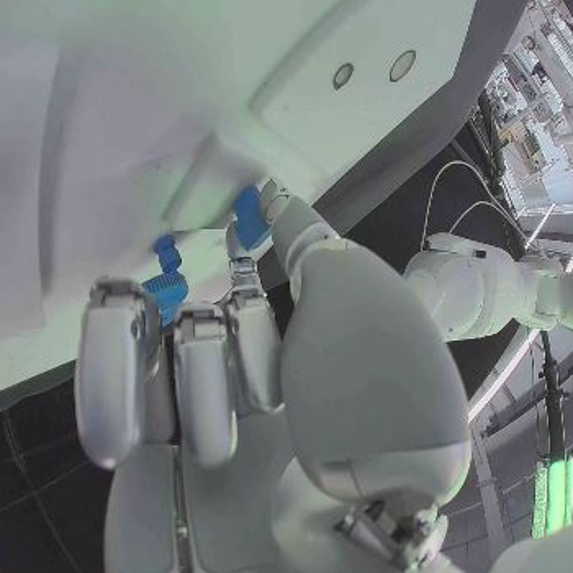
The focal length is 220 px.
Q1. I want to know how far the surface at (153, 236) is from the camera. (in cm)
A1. The depth is 11.5 centimetres.

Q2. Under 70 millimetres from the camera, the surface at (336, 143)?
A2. no

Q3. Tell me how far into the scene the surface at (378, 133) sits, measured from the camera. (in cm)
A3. Close to 17.0 centimetres.

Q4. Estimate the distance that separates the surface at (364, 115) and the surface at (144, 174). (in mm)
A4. Roughly 137 millimetres.

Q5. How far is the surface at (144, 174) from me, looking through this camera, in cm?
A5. The surface at (144, 174) sits about 7.8 centimetres away.

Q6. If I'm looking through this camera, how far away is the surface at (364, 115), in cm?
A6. 12.9 centimetres, roughly.

